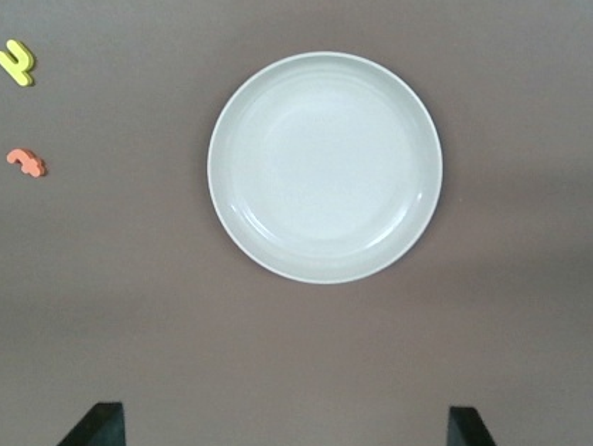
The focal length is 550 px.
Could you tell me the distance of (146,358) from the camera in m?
0.55

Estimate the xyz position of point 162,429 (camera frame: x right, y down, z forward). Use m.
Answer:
(-0.137, 0.212, 0.571)

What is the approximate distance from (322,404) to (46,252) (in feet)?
1.00

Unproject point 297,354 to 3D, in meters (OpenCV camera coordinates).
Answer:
(0.001, 0.128, 0.538)

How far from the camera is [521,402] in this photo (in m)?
0.54

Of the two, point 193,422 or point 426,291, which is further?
point 193,422

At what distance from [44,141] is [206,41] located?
171 mm

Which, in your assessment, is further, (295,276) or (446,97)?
(295,276)

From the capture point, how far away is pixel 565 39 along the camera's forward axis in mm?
442

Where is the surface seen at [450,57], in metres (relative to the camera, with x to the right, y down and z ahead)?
(0.130, -0.139, 0.453)

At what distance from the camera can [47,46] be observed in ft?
1.55

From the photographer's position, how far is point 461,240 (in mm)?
495

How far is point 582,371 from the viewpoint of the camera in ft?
1.71

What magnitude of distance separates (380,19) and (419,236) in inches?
7.32

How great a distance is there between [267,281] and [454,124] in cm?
22.2

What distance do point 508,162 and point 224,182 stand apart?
249mm

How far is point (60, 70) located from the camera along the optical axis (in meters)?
0.48

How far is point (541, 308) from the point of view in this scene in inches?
19.99

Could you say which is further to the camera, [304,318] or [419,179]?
[304,318]

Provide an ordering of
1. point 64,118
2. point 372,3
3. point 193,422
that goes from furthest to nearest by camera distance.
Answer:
point 193,422
point 64,118
point 372,3

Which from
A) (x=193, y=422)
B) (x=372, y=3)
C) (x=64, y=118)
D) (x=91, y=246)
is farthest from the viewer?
(x=193, y=422)

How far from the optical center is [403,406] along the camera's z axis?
0.55 meters

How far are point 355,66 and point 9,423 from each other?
19.69 inches
